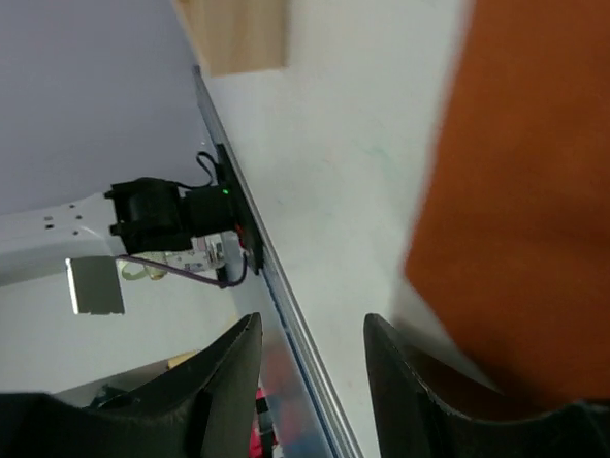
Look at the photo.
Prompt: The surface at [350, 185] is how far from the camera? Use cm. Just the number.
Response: 20.5

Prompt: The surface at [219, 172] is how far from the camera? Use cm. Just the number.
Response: 58.4

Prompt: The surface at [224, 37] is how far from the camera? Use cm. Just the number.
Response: 22.8

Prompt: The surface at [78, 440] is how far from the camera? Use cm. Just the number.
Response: 4.1

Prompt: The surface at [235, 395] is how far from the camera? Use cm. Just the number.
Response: 10.0

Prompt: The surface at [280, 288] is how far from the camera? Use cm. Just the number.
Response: 43.9

